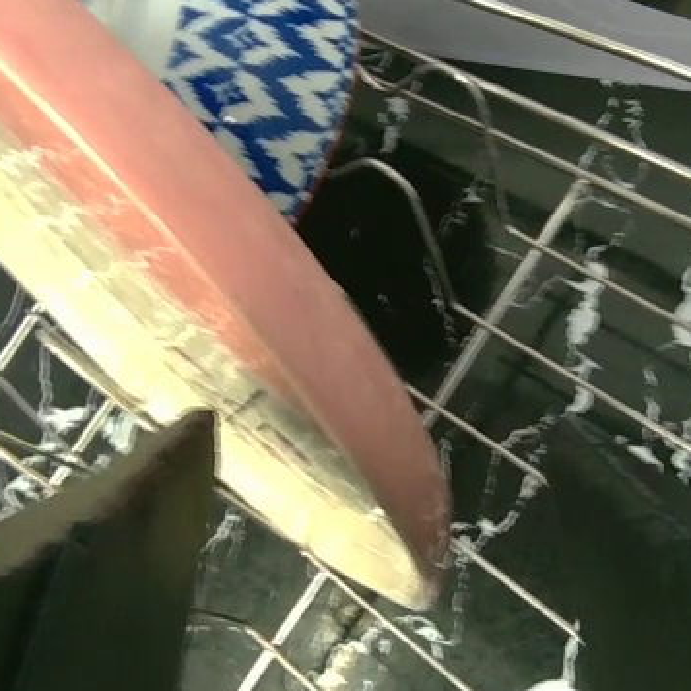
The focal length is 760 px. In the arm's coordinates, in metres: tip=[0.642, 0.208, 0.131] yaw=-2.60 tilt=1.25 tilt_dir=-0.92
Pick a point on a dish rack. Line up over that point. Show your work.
Dish rack: pixel (288, 682)
Going straight down, the gripper lands at: (375, 431)
Error right in the image ≈ -0.075 m
Error up in the image ≈ -0.055 m
Image right, in the arm's axes = (cos(yaw), sin(yaw)) = (cos(-2.60), sin(-2.60)) = (-0.857, -0.516)
Image up, in the arm's axes = (-sin(yaw), cos(yaw)) = (0.516, -0.857)
Move = error right * image right + error up * image up = -0.075 * (-0.857, -0.516) + (-0.055) * (0.516, -0.857) = (0.036, 0.086) m
Target = tip + move = (0.642, 0.208) + (0.036, 0.086) = (0.678, 0.294) m
Length of the move = sqrt(0.036^2 + 0.086^2) = 0.093 m
Lined up already (within 0.02 m)? 0.093 >= 0.02, so no
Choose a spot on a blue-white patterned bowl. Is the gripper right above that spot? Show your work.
Blue-white patterned bowl: pixel (249, 33)
Going straight down, the gripper lands at: (375, 431)
Error right in the image ≈ -0.034 m
Error up in the image ≈ 0.108 m
Image right, in the arm's axes = (cos(yaw), sin(yaw)) = (cos(-2.60), sin(-2.60)) = (-0.857, -0.516)
Image up, in the arm's axes = (-sin(yaw), cos(yaw)) = (0.516, -0.857)
Move = error right * image right + error up * image up = -0.034 * (-0.857, -0.516) + 0.108 * (0.516, -0.857) = (0.085, -0.075) m
Target = tip + move = (0.642, 0.208) + (0.085, -0.075) = (0.727, 0.133) m
Length of the move = sqrt(0.085^2 + (-0.075)^2) = 0.113 m
Lined up (within 0.02 m)? 0.113 >= 0.02, so no
